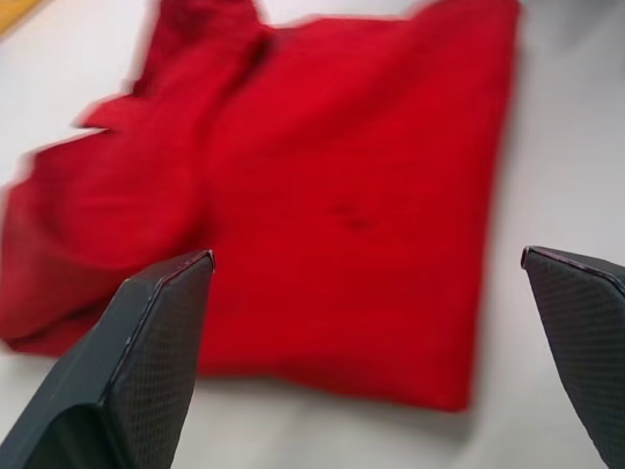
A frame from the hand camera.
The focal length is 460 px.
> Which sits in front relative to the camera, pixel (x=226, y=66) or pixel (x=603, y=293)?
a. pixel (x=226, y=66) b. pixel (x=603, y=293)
b. pixel (x=603, y=293)
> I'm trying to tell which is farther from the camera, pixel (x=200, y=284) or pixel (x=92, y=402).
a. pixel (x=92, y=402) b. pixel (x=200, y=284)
b. pixel (x=200, y=284)
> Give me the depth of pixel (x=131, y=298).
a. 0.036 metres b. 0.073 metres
b. 0.073 metres
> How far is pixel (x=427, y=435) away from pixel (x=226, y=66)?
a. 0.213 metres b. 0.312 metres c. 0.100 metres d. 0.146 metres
a. 0.213 metres
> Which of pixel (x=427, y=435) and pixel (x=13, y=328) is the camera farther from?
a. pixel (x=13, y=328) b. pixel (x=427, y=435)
a. pixel (x=13, y=328)
